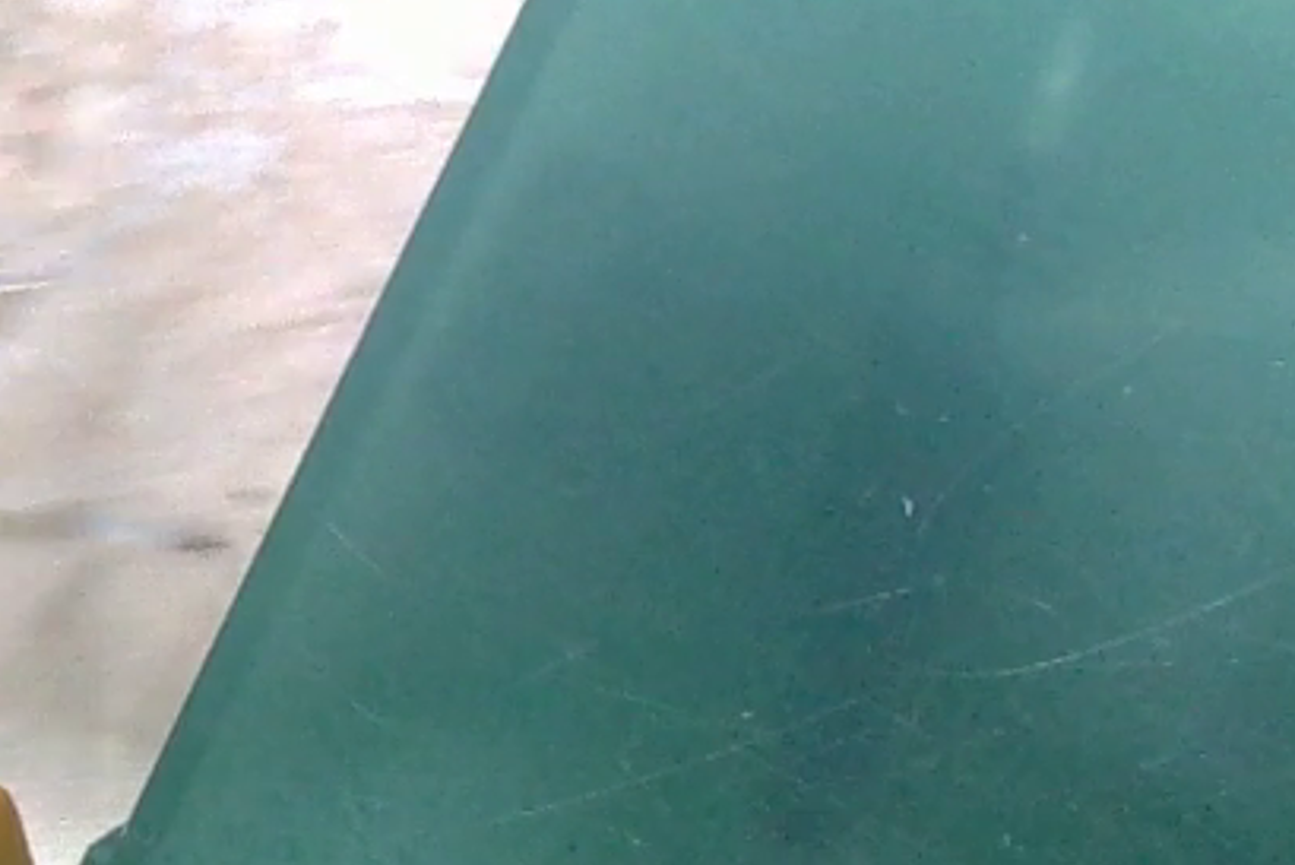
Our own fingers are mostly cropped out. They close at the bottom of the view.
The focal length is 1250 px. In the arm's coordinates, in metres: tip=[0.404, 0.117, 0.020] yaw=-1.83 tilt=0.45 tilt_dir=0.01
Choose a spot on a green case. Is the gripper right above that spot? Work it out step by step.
Green case: pixel (897, 473)
Where the gripper would land: (644, 851)
Gap right in the image ~ 0.017 m
Gap up in the image ~ 0.030 m
Image right, in the arm's axes = (cos(yaw), sin(yaw)) = (cos(-1.83), sin(-1.83)) = (-0.256, -0.967)
Image up, in the arm's axes = (-sin(yaw), cos(yaw)) = (0.967, -0.256)
Move = gap right * image right + gap up * image up = 0.017 * (-0.256, -0.967) + 0.030 * (0.967, -0.256) = (0.025, -0.024) m
Goal = tip + move = (0.404, 0.117) + (0.025, -0.024) = (0.429, 0.093) m
Length of the move = sqrt(0.025**2 + (-0.024)**2) = 0.035 m
Lined up (within 0.02 m)? 0.035 >= 0.02, so no
